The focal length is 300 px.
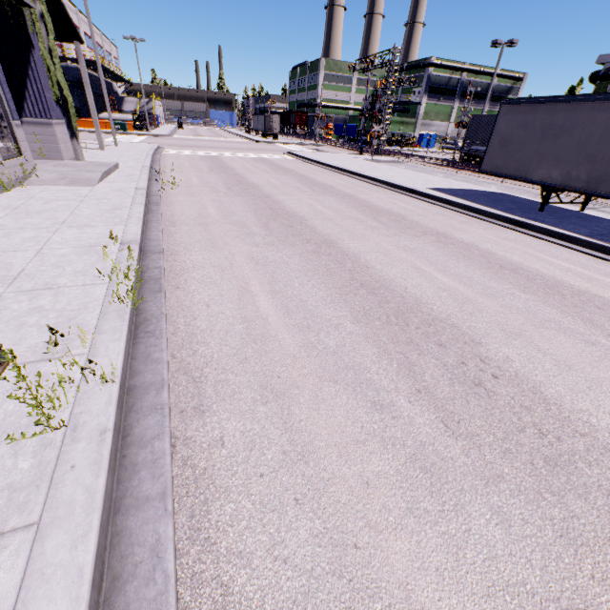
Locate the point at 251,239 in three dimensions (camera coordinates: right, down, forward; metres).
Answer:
(-1.32, -1.60, 7.48)

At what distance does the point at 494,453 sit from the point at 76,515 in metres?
3.32

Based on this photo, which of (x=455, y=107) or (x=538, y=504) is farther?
(x=455, y=107)

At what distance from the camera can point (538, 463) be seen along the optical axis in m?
2.77

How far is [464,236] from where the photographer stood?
8992mm

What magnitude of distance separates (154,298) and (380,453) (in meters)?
3.80

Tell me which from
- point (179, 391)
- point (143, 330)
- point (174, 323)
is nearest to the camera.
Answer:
point (179, 391)

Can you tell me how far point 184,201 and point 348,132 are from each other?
55579mm

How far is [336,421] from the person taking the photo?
3016 millimetres

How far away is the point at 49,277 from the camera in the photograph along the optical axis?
458 centimetres

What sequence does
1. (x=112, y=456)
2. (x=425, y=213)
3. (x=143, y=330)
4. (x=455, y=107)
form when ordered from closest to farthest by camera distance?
(x=112, y=456) < (x=143, y=330) < (x=425, y=213) < (x=455, y=107)

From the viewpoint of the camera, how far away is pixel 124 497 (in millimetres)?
2229

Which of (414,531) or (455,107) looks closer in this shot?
(414,531)

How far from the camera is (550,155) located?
11039mm

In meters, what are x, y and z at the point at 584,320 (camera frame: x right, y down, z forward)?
(4.70, 0.26, 5.12)

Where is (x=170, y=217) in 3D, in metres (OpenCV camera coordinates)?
(-3.80, -2.46, 8.60)

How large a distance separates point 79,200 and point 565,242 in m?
14.0

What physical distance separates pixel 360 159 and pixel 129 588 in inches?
1160

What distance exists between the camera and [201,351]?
12.4ft

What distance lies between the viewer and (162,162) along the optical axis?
18.4 meters

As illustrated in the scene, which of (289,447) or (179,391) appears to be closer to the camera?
(289,447)

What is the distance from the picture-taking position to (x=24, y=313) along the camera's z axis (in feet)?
12.4

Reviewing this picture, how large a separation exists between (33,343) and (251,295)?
9.05ft
